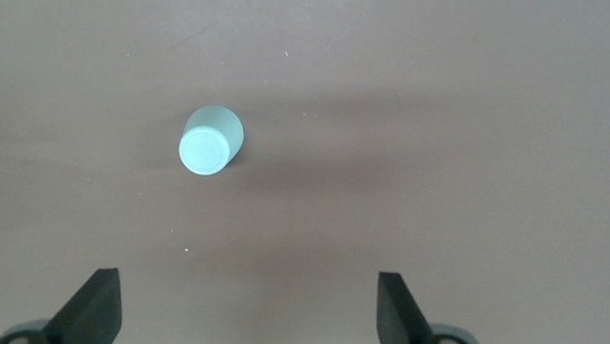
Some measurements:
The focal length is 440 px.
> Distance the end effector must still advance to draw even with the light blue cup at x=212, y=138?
32.0 cm.
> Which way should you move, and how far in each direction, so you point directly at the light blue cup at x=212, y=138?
Left: 6.2 cm / up: 0.6 cm.
